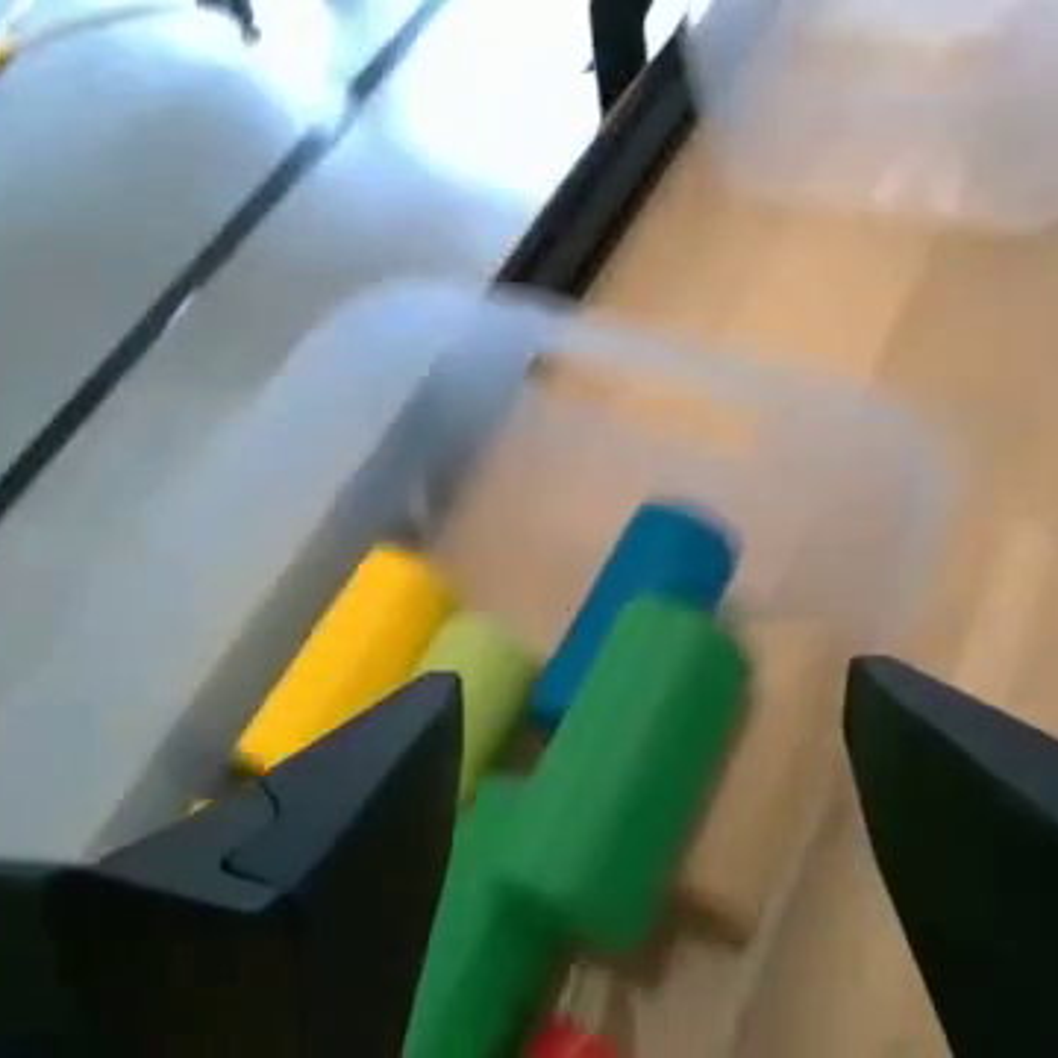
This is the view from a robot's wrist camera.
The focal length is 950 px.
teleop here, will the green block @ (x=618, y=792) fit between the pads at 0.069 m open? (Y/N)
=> Y
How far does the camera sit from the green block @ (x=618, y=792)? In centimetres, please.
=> 17.2 cm
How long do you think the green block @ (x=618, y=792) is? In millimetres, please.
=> 66 mm
